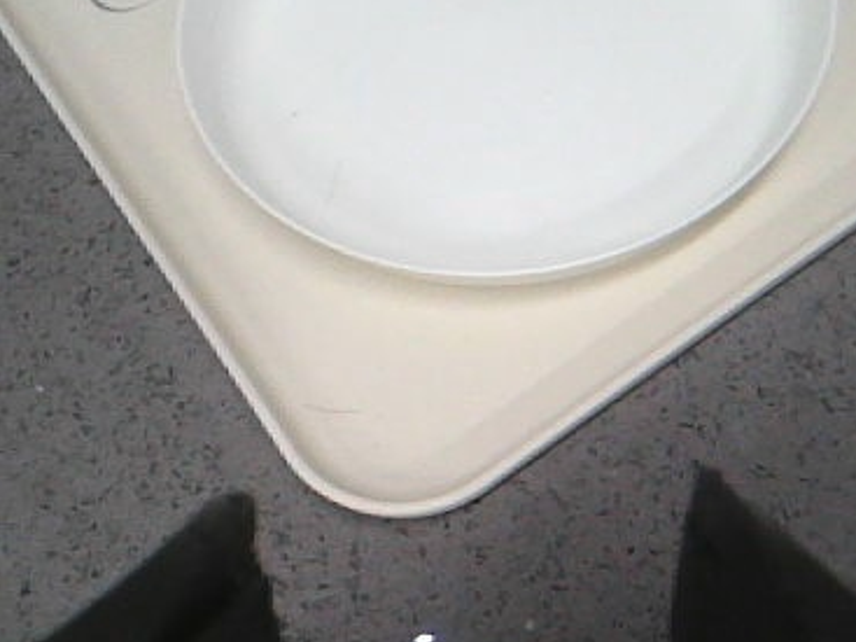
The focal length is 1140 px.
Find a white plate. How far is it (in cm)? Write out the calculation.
Location: (495, 40)
Opposite edges: (180, 44), (831, 44)
Span in the image = 831 - 180 = 651 px
Physical span ~ 17.9 cm
Distance from the camera = focal length * physical span / span in the image = 1140 * 17.9 / 651 = 31.3 cm
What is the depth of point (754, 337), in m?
0.285
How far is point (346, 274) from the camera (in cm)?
30.4
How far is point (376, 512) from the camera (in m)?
0.266
